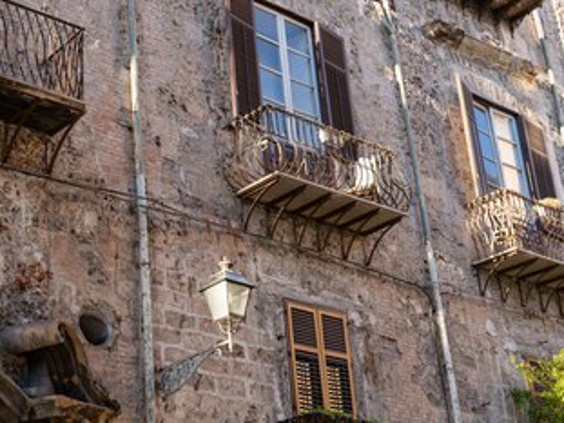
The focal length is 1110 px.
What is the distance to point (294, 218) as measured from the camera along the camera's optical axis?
12.5m

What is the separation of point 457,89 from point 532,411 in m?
4.62

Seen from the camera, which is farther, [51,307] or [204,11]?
[204,11]

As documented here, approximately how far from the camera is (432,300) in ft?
45.0

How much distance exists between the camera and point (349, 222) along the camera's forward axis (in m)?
12.9

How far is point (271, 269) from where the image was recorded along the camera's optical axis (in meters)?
12.0

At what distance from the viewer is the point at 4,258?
9640 mm

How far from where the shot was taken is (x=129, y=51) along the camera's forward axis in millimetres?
11536

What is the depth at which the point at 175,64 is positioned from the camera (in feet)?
39.4

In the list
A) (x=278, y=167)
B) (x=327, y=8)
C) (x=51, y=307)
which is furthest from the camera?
(x=327, y=8)

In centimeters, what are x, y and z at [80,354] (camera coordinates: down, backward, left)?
(122, -938, 171)

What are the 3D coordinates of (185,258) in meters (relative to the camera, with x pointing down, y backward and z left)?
(0.47, -11.12, 0.97)

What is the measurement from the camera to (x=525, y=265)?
48.7 feet

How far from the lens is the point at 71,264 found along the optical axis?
399 inches

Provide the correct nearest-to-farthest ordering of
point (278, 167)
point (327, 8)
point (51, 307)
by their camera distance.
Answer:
point (51, 307)
point (278, 167)
point (327, 8)

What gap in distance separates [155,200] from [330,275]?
257cm

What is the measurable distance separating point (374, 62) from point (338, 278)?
3.49m

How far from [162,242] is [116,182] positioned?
748 millimetres

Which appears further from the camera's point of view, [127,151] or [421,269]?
[421,269]

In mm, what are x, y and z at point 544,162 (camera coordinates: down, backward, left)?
(-736, -16905, -3933)

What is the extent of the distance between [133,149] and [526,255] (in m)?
5.87

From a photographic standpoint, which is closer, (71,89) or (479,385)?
(71,89)

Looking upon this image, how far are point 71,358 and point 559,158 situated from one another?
1033 centimetres
